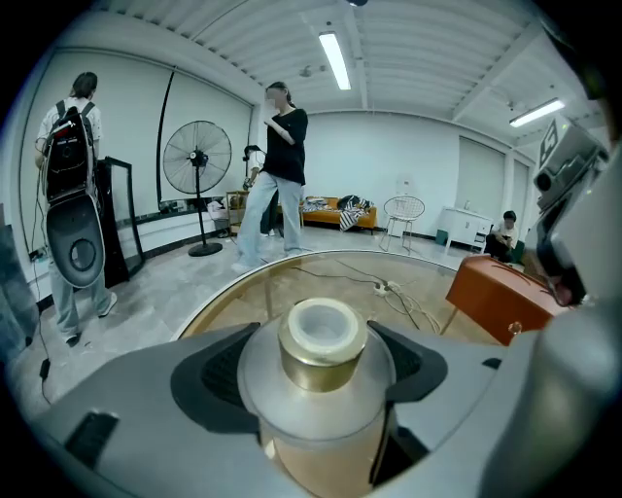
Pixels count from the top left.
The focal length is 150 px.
Q: the camera and point (x=433, y=152) more than 20 feet apart?
a: No
b: Yes
A: a: No
Q: What's the range from the camera to point (x=210, y=211)?
a: 1.5 feet
b: 6.5 feet
c: 13.8 feet
d: 3.1 feet
A: b: 6.5 feet
Q: Along the viewing direction, how far away is point (x=362, y=235)?
a: 12.5 feet
b: 8.6 feet
c: 18.2 feet
d: 5.9 feet
A: b: 8.6 feet
Q: how far between point (x=362, y=235) and point (x=346, y=232)
a: 1.9 feet
b: 1.0 feet
A: b: 1.0 feet
